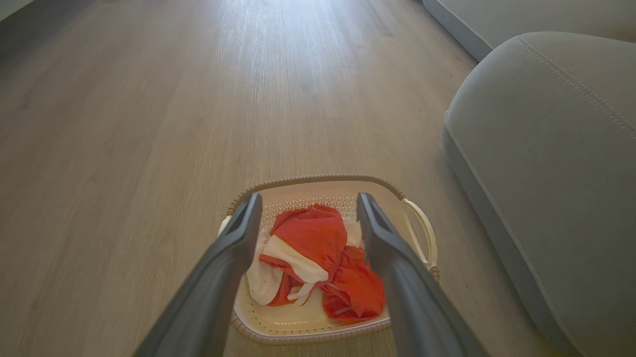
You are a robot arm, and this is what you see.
Q: Which one is closer up, the surface at [134, 286] or the surface at [395, 162]?
A: The surface at [134, 286].
Q: Of the two, the surface at [239, 43] and the surface at [131, 106], which one is farther back?
A: The surface at [239, 43].
Q: The surface at [195, 162] vs the surface at [112, 307]: is the first one nearer the camera? Yes or no?
A: No.
Q: Report the depth value at the surface at [273, 110].
A: Approximately 0.752m.
Q: Distance, the surface at [134, 286] to the surface at [131, 106]?
A: Approximately 0.539m.
